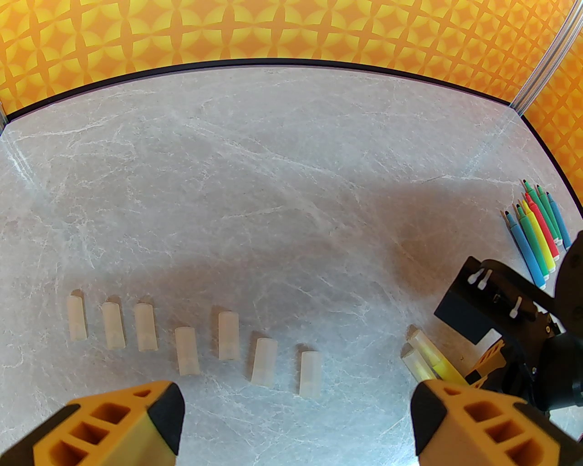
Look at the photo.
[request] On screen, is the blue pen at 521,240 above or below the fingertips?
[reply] Above
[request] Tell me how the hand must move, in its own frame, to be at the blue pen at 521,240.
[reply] 0.324 meters to the right / 0.057 meters down / 0.212 meters forward
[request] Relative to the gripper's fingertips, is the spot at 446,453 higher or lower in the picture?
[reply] Lower
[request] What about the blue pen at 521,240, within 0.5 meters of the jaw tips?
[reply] Yes
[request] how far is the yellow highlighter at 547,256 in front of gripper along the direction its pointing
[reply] About 0.197 meters
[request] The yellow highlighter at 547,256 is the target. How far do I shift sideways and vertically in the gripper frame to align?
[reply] 0.387 meters to the right / 0.076 meters down
